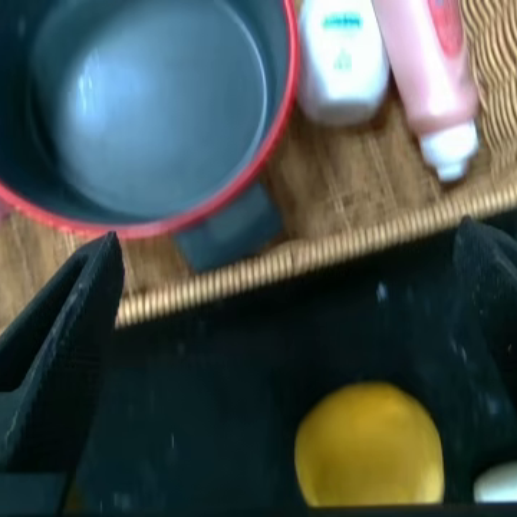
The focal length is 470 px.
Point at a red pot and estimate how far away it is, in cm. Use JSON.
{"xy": [111, 99], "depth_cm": 22.9}
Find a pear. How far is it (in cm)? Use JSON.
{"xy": [369, 441], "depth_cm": 21.0}
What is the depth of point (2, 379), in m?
0.080
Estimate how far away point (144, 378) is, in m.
0.260
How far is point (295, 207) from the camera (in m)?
0.255
